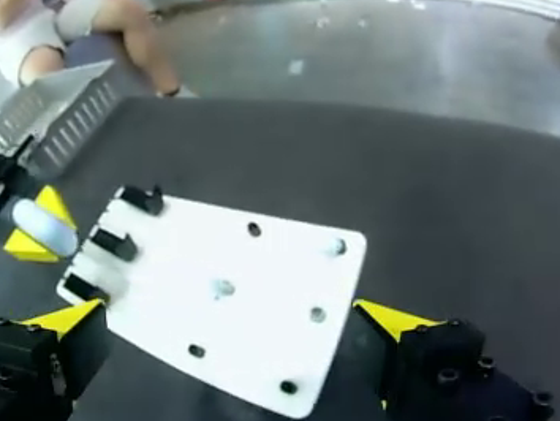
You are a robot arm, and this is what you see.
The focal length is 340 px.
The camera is 255 millimeters above the table.
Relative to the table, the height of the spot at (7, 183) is 141 millimeters.
